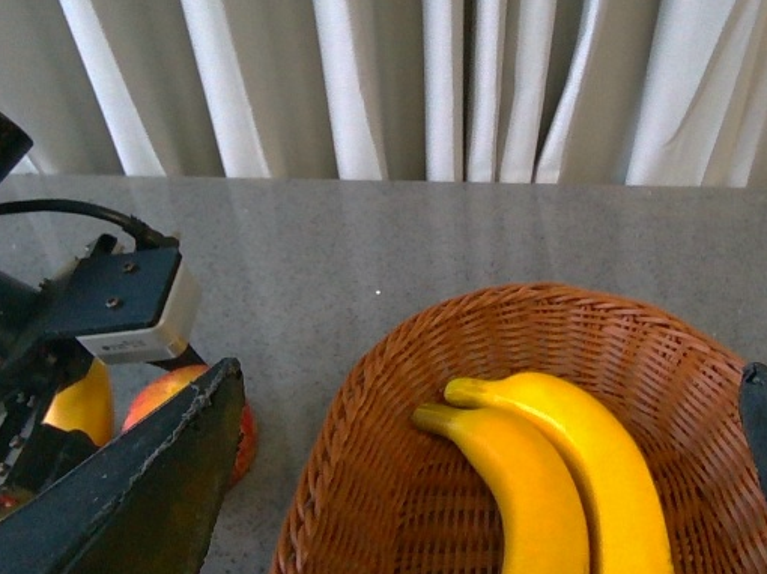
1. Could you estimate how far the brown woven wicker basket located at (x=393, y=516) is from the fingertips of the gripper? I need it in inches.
Around 9.5 inches to the brown woven wicker basket located at (x=393, y=516).
